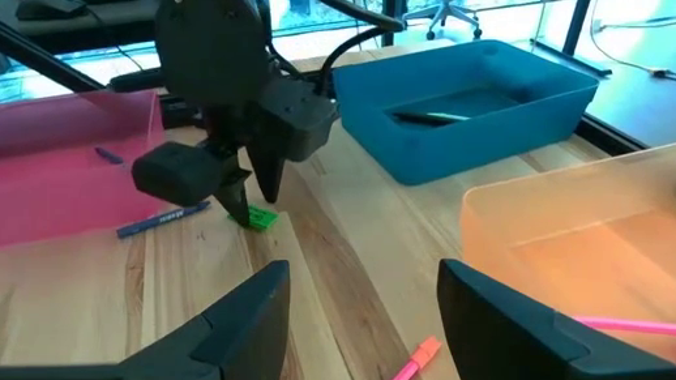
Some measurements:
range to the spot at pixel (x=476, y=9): 364.2 cm.
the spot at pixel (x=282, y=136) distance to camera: 31.1 cm.
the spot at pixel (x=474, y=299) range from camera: 8.4 cm.
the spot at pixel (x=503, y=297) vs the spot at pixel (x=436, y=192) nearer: The spot at pixel (x=503, y=297).
